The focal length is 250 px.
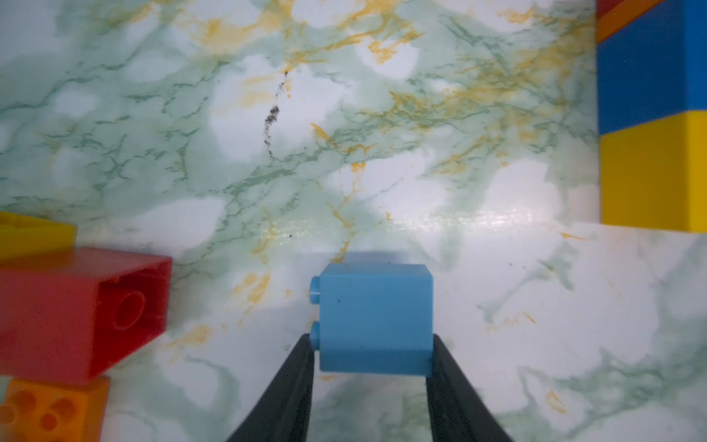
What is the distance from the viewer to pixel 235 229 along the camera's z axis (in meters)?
0.109

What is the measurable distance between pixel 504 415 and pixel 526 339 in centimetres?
3.4

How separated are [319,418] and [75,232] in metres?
0.131

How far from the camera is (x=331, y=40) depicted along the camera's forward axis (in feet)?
0.357

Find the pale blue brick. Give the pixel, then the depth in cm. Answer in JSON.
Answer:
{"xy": [373, 321], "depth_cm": 8.3}

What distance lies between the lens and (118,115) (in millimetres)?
107

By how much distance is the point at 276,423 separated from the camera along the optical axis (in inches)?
2.33

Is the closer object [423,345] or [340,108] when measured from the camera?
[423,345]

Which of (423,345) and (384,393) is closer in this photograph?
(423,345)

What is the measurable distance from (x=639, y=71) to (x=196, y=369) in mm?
216

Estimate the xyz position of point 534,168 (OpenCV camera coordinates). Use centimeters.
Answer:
(7.6, -1.6, 11.1)

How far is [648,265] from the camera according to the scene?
113mm

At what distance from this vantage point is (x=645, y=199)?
0.321 feet

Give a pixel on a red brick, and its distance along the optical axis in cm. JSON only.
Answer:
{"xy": [76, 314], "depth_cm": 7.9}

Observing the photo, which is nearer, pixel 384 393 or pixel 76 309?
pixel 76 309

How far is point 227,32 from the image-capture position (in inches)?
4.25

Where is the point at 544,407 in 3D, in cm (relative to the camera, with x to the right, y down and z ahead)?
(8.2, 8.6, 11.3)

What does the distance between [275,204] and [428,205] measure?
68 millimetres

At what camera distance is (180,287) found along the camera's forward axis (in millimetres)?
109
